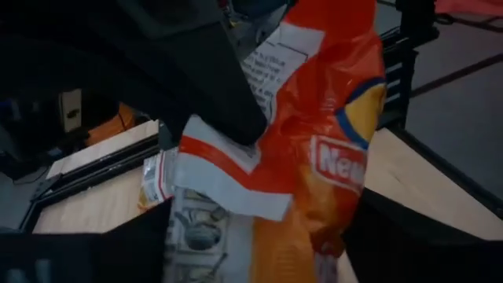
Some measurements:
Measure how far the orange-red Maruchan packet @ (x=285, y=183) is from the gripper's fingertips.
4.1 centimeters
